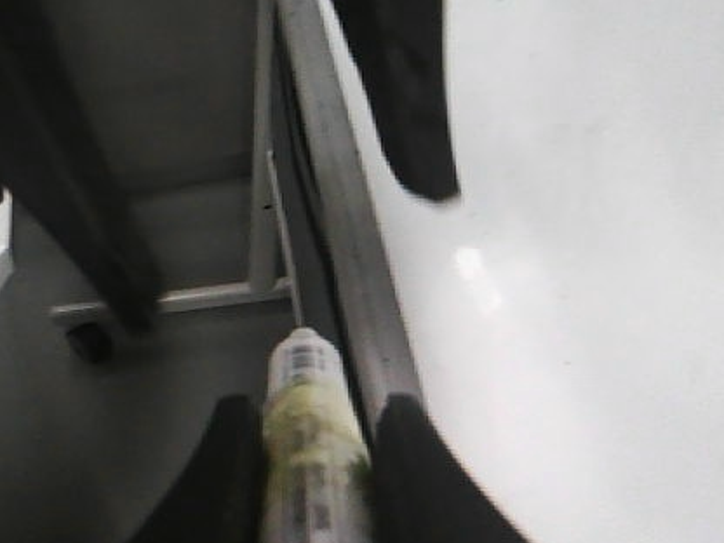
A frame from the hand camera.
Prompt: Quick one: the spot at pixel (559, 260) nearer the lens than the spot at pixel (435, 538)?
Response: no

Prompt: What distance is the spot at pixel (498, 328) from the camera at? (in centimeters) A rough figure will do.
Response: 27

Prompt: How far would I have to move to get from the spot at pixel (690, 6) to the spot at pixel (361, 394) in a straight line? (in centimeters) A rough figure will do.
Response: 16

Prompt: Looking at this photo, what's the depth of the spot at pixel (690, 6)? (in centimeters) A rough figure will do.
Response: 27

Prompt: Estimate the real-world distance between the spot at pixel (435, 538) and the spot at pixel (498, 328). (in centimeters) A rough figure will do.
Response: 19

